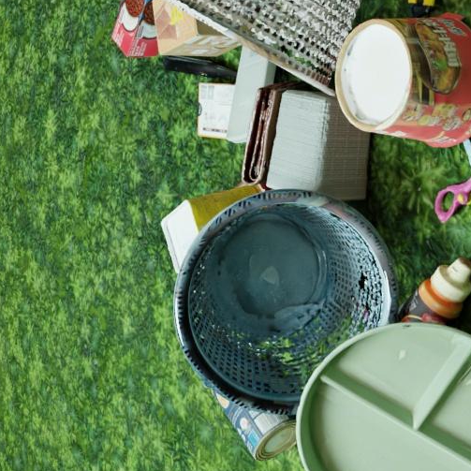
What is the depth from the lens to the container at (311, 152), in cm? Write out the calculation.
Opposite edges: (323, 94), (307, 190)
Physical size across the view ≈ 11.1 cm
Apparent size = √((323 - 307)² + (190 - 94)²) = 97 px
Focal length ≈ 860 px
Distance from the camera = focal length × physical size / apparent size = 860 × 11.1 / 97 = 98.4 cm
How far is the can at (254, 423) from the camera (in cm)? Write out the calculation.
Opposite edges: (212, 392), (294, 419)
Physical size across the view ≈ 11.1 cm
Apparent size = √((294 - 212)² + (419 - 392)²) = 86 px
Distance from the camera = focal length × physical size / apparent size = 860 × 11.1 / 86 = 111.0 cm
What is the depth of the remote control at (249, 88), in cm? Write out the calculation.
Opposite edges: (256, 52), (239, 143)
Physical size across the view ≈ 11.6 cm
Apparent size = √((256 - 239)² + (143 - 52)²) = 93 px
Distance from the camera = focal length × physical size / apparent size = 860 × 11.6 / 93 = 107.3 cm
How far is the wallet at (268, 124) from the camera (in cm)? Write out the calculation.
Opposite edges: (291, 80), (242, 183)
Physical size across the view ≈ 13.6 cm
Apparent size = √((291 - 242)² + (183 - 80)²) = 114 px
Distance from the camera = focal length × physical size / apparent size = 860 × 13.6 / 114 = 102.6 cm
